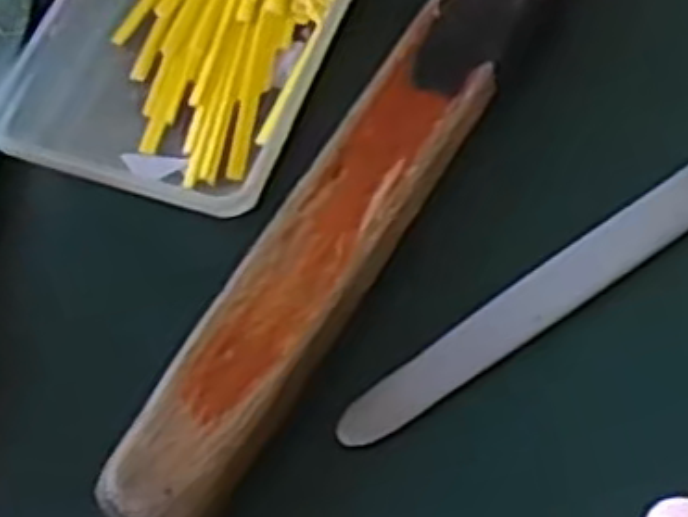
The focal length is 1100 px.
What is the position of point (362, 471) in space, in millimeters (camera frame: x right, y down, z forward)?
(5, 53, 280)

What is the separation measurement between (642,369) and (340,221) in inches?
3.44

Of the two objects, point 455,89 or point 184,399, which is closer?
point 184,399

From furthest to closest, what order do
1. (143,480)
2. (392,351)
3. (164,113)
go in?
1. (164,113)
2. (392,351)
3. (143,480)

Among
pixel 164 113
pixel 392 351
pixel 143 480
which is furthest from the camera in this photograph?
pixel 164 113

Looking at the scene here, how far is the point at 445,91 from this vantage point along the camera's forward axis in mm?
294

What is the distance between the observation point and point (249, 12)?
1.071 ft

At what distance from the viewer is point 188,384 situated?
10.54 inches

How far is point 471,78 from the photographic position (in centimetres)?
29.5

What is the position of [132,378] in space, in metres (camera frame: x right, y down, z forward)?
(-0.052, 0.030, 0.283)

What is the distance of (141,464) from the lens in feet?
0.859

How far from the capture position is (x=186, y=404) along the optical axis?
0.266 m

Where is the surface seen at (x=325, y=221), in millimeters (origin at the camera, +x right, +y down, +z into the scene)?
(-4, -9, 281)

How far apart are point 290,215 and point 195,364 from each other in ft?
0.145

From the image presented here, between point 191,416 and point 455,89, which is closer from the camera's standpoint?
point 191,416

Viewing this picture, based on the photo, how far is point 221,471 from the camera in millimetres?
263

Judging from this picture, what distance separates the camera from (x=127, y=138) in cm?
31.9

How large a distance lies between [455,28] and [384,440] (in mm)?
113

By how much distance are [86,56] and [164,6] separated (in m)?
0.027

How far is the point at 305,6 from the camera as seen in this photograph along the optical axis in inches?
12.82

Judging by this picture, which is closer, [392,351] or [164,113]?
[392,351]

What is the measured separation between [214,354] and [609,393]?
0.101 meters

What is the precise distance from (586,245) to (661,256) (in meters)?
0.020
